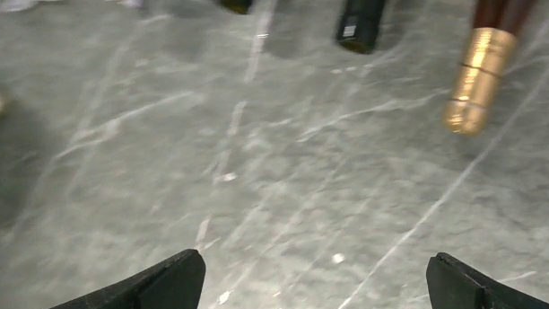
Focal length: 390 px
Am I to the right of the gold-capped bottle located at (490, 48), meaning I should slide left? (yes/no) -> No
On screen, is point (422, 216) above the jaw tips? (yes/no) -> Yes
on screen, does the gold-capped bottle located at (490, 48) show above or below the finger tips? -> Above
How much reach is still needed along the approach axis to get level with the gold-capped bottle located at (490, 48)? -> 147 mm
